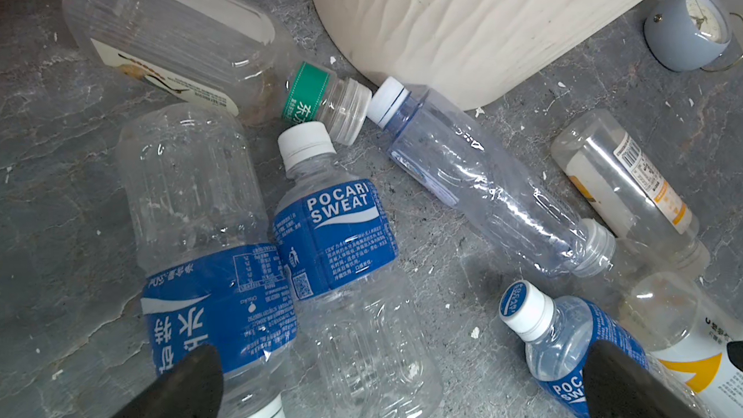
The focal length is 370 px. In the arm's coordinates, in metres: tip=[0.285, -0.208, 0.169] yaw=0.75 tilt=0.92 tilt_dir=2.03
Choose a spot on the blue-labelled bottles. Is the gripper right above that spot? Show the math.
Blue-labelled bottles: at (333, 232)
Going straight down, the gripper lands at: (328, 349)
Error right in the image ≈ -0.004 m
Error up in the image ≈ 0.052 m
Image right, in the arm's axes = (cos(yaw), sin(yaw)) = (cos(0.75), sin(0.75)) = (0.732, 0.682)
Image up, in the arm's axes = (-sin(yaw), cos(yaw)) = (-0.682, 0.732)
Move = error right × image right + error up × image up = -0.004 × (0.732, 0.682) + 0.052 × (-0.682, 0.732) = (-0.038, 0.035) m
Target = tip + move = (0.285, -0.208) + (-0.038, 0.035) = (0.247, -0.173) m
Distance to move = √((-0.038)² + 0.035²) = 0.052 m
Lined up (within 0.02 m)? 0.052 ≥ 0.02, so no
